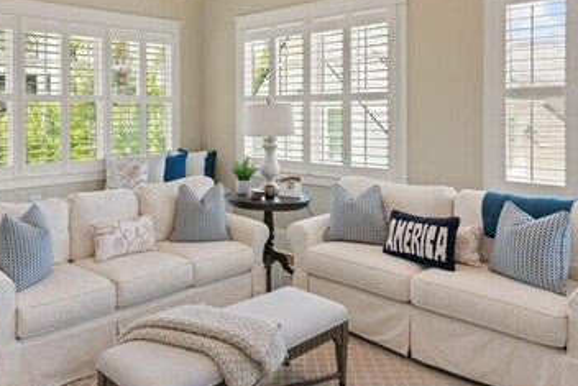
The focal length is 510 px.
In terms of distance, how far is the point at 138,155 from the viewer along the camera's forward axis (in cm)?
546

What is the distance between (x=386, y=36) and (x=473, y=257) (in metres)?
2.07

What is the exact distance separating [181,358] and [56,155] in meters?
3.34

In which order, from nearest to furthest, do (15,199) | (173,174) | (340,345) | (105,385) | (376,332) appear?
(105,385)
(340,345)
(376,332)
(15,199)
(173,174)

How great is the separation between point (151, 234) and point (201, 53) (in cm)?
319

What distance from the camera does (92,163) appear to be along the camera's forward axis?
509 cm

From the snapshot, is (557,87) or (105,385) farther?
(557,87)

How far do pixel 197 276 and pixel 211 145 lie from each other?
2958 millimetres

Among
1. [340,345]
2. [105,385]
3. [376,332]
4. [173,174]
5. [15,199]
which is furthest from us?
[173,174]

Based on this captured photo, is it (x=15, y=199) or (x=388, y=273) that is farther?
(x=15, y=199)

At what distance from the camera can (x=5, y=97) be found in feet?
14.1

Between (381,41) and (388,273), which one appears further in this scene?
(381,41)

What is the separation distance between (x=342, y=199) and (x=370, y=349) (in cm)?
102

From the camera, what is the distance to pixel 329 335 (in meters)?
2.80

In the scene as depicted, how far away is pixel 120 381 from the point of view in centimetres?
209

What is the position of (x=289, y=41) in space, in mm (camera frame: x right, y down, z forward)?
(-1, -1559, 5202)

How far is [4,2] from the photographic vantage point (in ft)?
13.7

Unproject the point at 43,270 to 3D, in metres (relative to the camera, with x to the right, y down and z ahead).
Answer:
(-1.40, 0.44, 2.82)

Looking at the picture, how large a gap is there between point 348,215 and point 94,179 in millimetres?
2759

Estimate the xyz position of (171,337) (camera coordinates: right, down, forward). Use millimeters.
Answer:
(-522, 625, 2281)

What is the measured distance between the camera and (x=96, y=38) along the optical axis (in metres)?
4.97

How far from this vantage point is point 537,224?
3.14 metres

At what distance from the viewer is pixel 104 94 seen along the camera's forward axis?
5.10 metres
